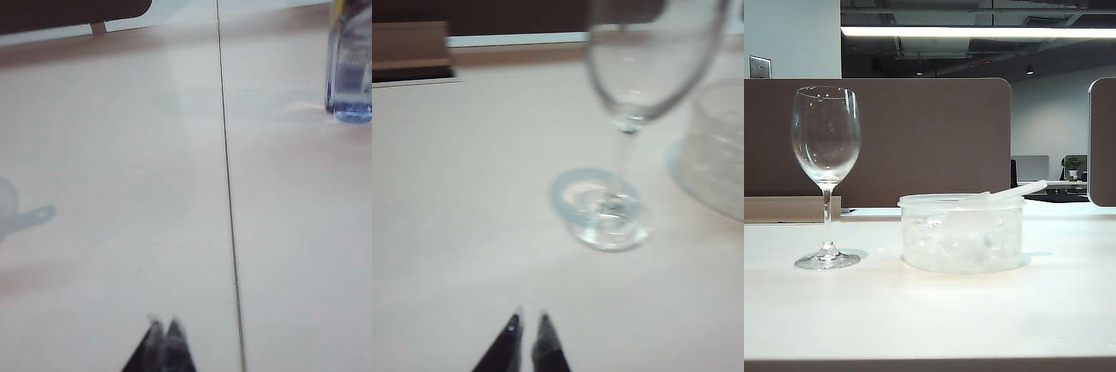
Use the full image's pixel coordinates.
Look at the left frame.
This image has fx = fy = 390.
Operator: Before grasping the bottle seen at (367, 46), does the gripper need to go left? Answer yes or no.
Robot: No
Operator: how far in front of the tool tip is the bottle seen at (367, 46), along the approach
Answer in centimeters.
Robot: Approx. 27.1 centimeters
